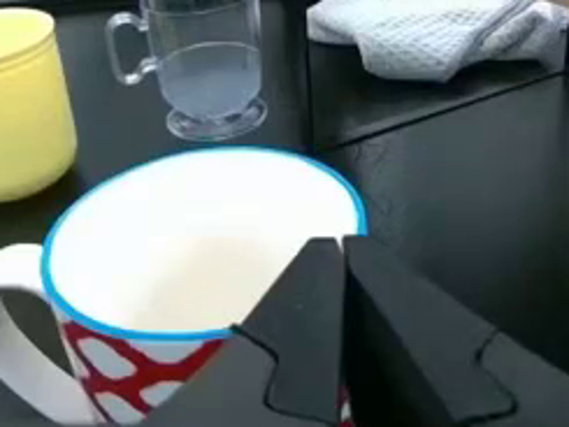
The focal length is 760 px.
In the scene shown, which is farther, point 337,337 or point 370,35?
point 370,35

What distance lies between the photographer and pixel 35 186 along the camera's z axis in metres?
0.425

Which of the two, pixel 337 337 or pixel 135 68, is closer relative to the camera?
pixel 337 337

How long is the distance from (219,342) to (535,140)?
317 millimetres

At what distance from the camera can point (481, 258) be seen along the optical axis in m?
0.349

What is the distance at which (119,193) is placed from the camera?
220mm

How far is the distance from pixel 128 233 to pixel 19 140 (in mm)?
216

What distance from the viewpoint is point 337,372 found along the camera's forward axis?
7.1 cm

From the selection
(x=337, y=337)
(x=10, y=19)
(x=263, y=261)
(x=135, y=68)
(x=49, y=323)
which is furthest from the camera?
(x=135, y=68)

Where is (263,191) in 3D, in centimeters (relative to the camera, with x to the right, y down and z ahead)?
(-0.6, -0.7, 22.5)

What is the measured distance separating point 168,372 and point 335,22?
0.400 meters

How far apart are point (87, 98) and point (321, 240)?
472 millimetres

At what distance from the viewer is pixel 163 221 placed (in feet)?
0.723

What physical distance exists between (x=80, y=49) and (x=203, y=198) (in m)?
0.455

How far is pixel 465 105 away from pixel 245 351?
1.419 ft

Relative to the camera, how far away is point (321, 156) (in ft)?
1.446

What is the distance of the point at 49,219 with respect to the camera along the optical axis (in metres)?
0.410

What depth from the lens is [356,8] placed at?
0.533 meters

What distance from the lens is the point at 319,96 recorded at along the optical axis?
0.513 meters

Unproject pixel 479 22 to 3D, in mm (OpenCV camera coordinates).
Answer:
(131, -129, 498)

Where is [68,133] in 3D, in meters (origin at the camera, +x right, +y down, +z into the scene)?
(-0.126, -0.047, 0.436)

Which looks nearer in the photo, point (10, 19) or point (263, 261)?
point (263, 261)

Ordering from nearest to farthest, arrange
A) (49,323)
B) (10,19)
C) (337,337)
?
(337,337)
(49,323)
(10,19)
